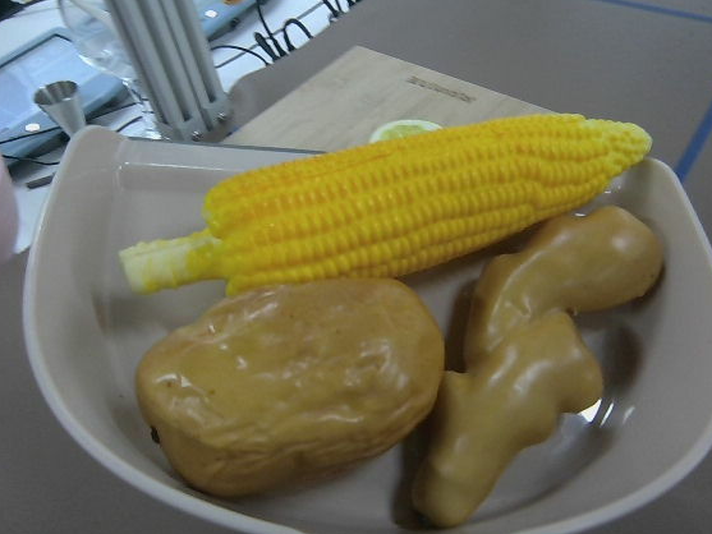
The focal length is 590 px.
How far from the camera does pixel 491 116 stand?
0.497 m

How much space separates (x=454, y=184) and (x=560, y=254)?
45 mm

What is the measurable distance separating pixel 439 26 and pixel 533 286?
1.687ft

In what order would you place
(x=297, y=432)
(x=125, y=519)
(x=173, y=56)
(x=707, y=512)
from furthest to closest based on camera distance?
(x=173, y=56), (x=125, y=519), (x=707, y=512), (x=297, y=432)

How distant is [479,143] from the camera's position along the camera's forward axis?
0.658 feet

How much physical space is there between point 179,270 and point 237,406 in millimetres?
62

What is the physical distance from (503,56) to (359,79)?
0.487ft

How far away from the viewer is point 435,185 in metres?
0.194

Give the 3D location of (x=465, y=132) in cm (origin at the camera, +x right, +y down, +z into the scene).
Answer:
(3.8, -4.6, 20.5)

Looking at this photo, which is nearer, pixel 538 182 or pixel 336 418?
pixel 336 418

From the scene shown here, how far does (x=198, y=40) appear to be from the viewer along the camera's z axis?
19.68 inches

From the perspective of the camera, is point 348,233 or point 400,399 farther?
point 348,233

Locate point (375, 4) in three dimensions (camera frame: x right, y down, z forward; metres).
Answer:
(0.022, -0.303, 0.687)

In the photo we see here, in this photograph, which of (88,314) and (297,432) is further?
(88,314)

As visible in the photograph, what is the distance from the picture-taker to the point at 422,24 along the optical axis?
25.37 inches

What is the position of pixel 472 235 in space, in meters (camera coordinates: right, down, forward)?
(0.040, -0.011, 0.205)

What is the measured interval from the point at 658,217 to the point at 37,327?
21.6 centimetres

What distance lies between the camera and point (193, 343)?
0.527 feet

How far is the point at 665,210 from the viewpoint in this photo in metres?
0.222

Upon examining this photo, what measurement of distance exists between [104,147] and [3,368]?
24.2 centimetres

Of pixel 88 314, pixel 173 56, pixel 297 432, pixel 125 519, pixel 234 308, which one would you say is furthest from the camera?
pixel 173 56

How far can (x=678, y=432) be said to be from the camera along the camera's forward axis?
174 mm

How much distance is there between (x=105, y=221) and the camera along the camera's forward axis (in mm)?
230
